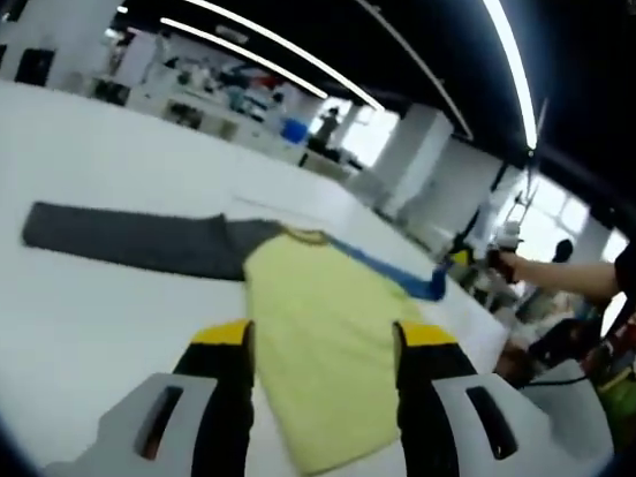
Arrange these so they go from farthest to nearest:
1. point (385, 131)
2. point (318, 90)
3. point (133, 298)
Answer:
1. point (318, 90)
2. point (385, 131)
3. point (133, 298)

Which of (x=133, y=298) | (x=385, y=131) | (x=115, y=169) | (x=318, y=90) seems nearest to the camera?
(x=133, y=298)

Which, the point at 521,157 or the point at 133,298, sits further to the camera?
the point at 521,157

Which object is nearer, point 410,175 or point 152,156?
point 152,156

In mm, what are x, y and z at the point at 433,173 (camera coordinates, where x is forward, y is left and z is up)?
(4660, -2468, 1352)

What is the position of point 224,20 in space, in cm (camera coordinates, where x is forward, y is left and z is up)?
(355.6, 219.7, 488.4)

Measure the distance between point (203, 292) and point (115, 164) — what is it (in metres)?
0.351

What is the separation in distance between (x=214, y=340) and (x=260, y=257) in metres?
0.279

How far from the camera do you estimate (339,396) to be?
0.210 m

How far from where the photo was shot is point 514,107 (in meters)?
2.273

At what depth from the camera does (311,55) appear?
4151 mm

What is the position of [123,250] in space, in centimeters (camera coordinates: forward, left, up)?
(21.9, 22.7, -1.9)

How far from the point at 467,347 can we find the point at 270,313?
413 millimetres

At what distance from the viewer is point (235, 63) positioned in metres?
4.704

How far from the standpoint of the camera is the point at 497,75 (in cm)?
195.6

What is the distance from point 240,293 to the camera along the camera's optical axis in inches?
11.13

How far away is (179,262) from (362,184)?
2.693m

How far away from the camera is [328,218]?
28.57 inches

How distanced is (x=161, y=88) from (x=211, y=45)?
4366mm

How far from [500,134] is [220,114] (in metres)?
4.441

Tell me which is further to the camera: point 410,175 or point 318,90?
point 318,90

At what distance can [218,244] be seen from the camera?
13.33 inches

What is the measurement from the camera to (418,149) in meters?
3.988
